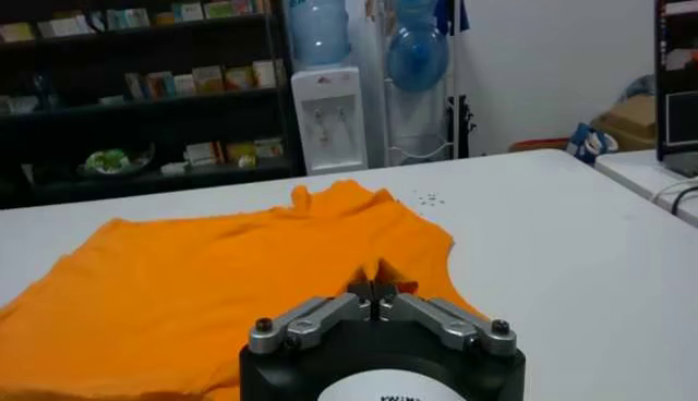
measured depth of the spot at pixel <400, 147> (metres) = 2.04
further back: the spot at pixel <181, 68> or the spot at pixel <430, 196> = spot at pixel <181, 68>
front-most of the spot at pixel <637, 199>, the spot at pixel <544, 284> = spot at pixel <544, 284>
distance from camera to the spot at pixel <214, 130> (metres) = 1.98
